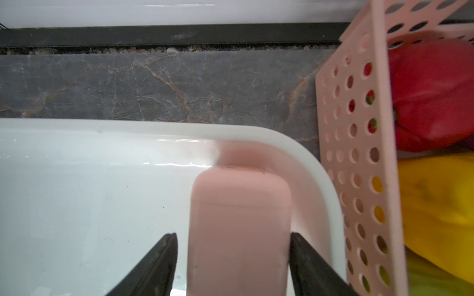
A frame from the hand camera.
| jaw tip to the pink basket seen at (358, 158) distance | 9.1 cm |
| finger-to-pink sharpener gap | 2.2 cm |
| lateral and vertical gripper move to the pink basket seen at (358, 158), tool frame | 7.9 cm right, 3.5 cm up |
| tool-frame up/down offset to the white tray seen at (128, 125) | 5.6 cm up |
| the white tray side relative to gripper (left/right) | left |
